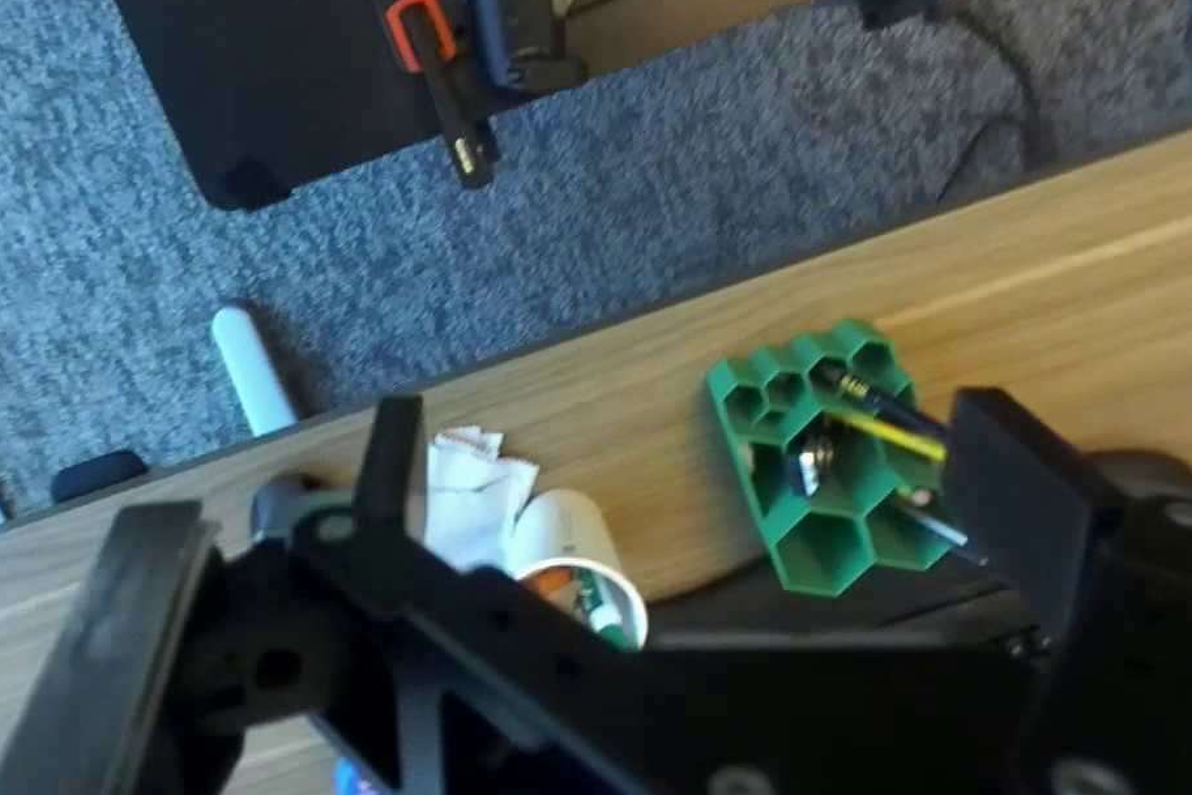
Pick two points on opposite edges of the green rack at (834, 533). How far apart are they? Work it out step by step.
Actual size ≈ 13.8 cm
Edge pixels: (794, 339), (869, 566)
Size in pixels = √((869 − 794)² + (566 − 339)²) = 239 px
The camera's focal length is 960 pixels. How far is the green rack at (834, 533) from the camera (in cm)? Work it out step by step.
Distance = focal length × actual size / size in pixels = 960 × 13.8 / 239 = 55.4 cm
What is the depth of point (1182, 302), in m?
0.581
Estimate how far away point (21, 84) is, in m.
1.288
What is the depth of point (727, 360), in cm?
59.3
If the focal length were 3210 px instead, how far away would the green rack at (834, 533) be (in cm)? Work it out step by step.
Distance = focal length × actual size / size in pixels = 3210 × 13.8 / 239 = 185.3 cm
